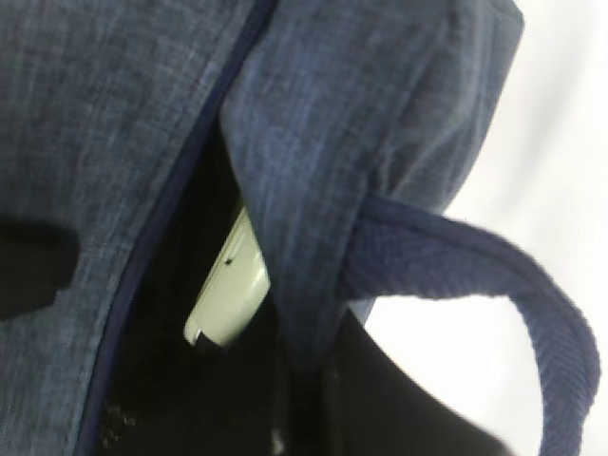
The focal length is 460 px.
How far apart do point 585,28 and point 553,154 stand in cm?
6.9

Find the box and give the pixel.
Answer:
(229, 286)

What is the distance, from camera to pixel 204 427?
0.061m

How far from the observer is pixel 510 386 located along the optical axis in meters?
0.287

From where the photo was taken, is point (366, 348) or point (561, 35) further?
point (561, 35)

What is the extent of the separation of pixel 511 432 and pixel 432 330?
0.079 m

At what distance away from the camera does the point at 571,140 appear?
265 millimetres

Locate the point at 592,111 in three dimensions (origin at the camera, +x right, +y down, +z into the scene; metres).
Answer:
(0.159, -0.055, 0.261)

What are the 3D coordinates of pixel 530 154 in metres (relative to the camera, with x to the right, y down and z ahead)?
(0.128, -0.032, 0.268)

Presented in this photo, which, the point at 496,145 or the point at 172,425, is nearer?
the point at 172,425

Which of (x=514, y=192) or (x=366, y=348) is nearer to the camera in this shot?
(x=366, y=348)

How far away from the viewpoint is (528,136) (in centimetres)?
26.6

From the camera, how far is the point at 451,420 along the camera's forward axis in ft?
0.203

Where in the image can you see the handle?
(494, 275)

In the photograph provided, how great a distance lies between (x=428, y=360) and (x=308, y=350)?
0.749ft

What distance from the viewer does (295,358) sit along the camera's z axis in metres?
0.087

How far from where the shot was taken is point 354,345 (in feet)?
0.278

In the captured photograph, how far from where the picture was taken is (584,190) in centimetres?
26.8
